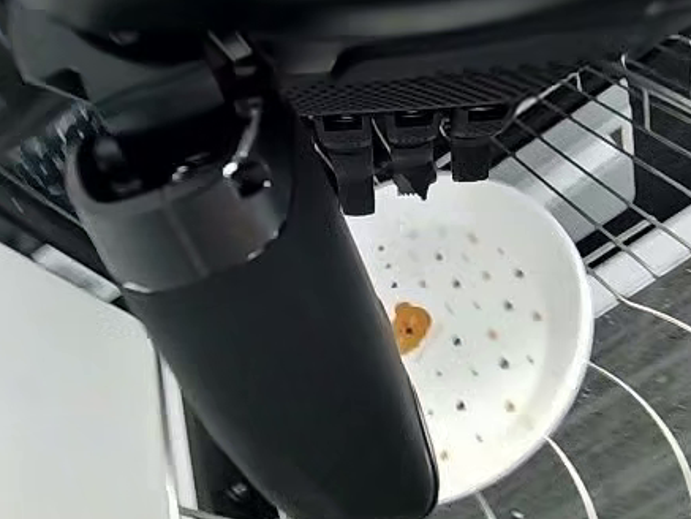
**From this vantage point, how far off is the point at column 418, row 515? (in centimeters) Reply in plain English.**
The point at column 418, row 515 sits about 9.2 centimeters away.

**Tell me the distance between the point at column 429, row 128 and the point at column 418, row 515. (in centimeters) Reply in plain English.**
About 9.6 centimeters, straight-line.

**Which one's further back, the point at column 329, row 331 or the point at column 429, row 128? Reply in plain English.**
It would be the point at column 429, row 128.

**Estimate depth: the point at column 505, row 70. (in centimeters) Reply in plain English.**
It's roughly 6.3 centimeters from the lens.

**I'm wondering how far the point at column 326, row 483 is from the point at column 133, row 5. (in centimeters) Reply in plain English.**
Roughly 7.1 centimeters.

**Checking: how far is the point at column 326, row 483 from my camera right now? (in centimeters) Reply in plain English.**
I'd say 7.8 centimeters.

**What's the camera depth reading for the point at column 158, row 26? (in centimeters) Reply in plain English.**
Its depth is about 4.8 centimeters.

